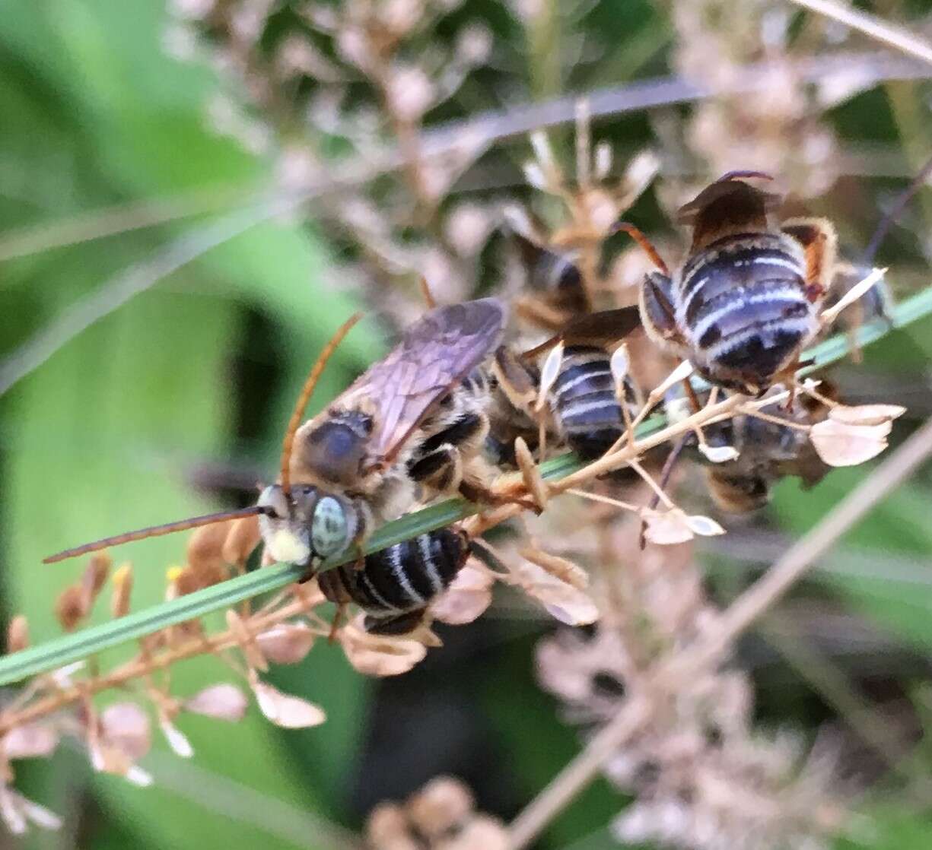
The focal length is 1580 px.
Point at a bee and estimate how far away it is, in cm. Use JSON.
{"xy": [373, 439], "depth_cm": 6.2}
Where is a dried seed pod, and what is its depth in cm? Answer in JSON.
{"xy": [380, 651], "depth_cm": 5.7}
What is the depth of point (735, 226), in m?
0.06
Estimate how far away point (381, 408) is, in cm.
6.3
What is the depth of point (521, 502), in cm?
5.3
